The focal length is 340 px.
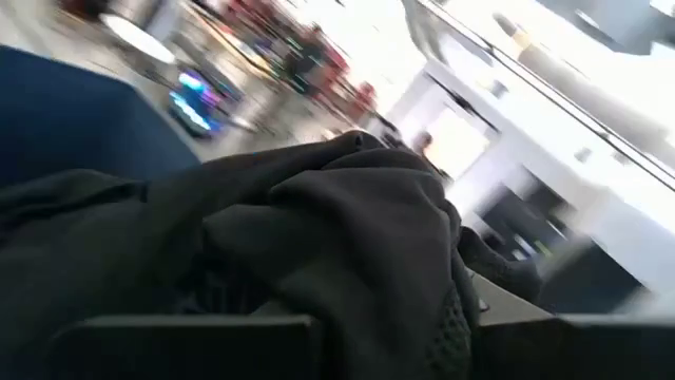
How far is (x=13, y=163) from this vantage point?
44.4 centimetres

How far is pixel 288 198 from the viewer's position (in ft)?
0.265

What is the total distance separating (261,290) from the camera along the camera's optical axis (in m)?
0.074

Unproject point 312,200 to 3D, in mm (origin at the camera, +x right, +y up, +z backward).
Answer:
(-5, -2, -78)

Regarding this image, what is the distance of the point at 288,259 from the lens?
0.075 metres

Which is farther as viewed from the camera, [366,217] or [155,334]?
[366,217]

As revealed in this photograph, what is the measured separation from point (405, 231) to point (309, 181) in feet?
0.081

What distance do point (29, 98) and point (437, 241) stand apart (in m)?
0.543

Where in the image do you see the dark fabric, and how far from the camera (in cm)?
(315,221), 7.7 cm

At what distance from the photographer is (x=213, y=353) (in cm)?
3.3

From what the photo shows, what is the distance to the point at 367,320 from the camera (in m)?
0.063

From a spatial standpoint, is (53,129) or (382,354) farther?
(53,129)

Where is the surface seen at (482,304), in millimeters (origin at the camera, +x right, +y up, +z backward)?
(26, -20, -60)

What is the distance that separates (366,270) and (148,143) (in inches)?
20.25

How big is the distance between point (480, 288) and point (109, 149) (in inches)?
22.87

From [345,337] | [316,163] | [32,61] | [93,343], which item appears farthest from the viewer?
[32,61]

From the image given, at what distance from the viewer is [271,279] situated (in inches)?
2.87

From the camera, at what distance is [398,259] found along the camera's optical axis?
6.9 cm
